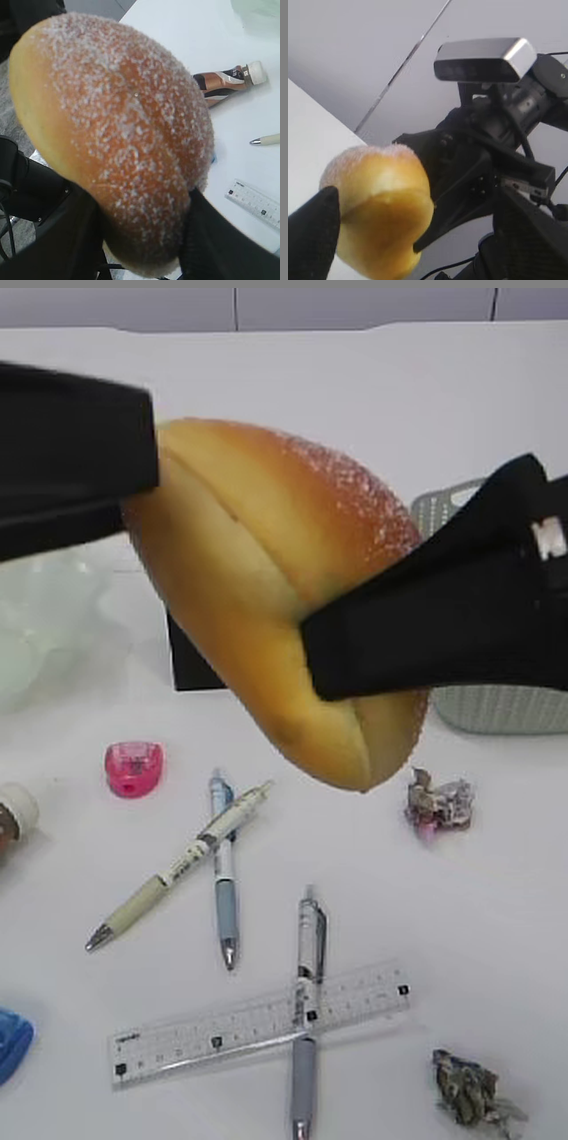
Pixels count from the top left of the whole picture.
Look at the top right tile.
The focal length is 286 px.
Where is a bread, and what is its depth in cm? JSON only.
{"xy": [379, 210], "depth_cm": 11.2}
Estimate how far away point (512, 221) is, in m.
0.10
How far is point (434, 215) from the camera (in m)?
0.17
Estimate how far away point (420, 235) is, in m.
0.13
